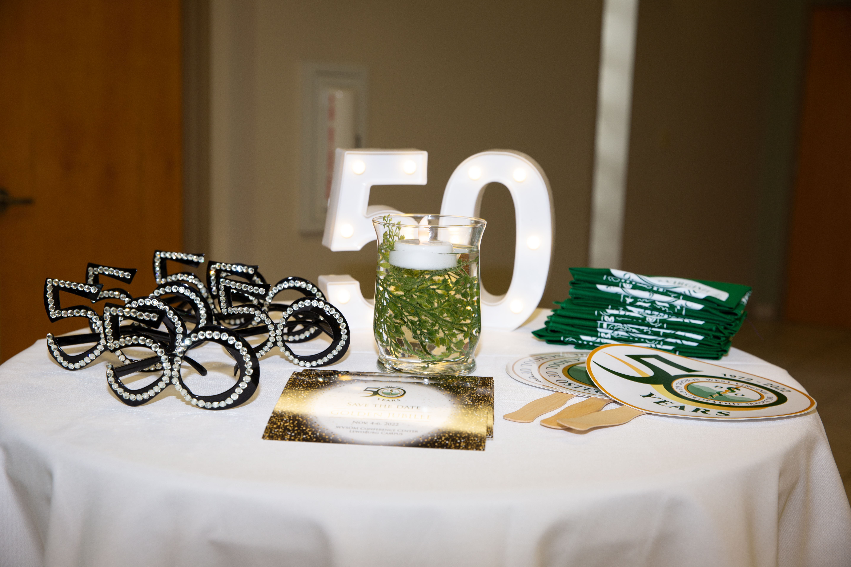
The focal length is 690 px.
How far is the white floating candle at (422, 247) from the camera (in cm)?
91.0
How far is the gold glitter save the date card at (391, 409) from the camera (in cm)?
80.5
